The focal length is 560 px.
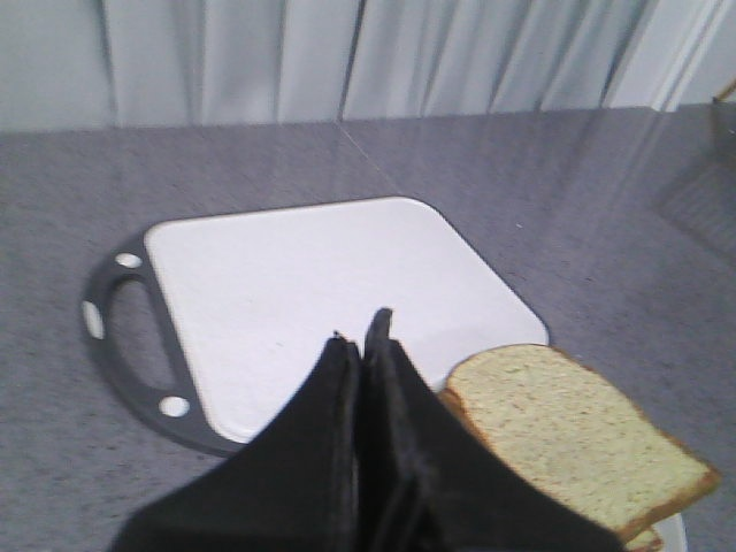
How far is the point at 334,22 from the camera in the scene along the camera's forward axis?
0.669 metres

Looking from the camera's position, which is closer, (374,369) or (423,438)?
(423,438)

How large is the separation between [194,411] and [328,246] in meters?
0.211

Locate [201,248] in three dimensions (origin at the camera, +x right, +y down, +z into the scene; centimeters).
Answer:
(-14.6, -0.1, 49.3)

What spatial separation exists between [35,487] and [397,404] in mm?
315

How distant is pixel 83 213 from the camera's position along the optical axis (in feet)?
1.664

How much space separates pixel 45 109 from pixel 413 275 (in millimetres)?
411

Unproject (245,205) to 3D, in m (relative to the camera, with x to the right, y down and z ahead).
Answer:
(-0.124, -0.046, 0.569)

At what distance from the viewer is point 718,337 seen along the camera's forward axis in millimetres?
557

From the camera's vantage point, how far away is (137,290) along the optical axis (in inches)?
17.52

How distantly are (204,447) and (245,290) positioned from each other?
0.144 metres

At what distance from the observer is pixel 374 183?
25.84 inches

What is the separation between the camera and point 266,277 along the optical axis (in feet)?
1.577

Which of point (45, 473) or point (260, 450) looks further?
point (45, 473)

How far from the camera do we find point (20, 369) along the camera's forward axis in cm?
37.0

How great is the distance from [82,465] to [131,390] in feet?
0.165

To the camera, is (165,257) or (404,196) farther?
(404,196)

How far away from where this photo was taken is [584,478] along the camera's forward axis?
1.037 ft

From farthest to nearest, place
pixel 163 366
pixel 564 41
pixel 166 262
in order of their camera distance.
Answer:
1. pixel 564 41
2. pixel 166 262
3. pixel 163 366

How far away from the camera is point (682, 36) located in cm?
101.4

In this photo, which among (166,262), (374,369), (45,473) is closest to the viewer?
(374,369)

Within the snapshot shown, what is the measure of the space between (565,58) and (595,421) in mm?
708

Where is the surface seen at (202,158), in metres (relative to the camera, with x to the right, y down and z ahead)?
(-0.182, -0.101, 0.620)
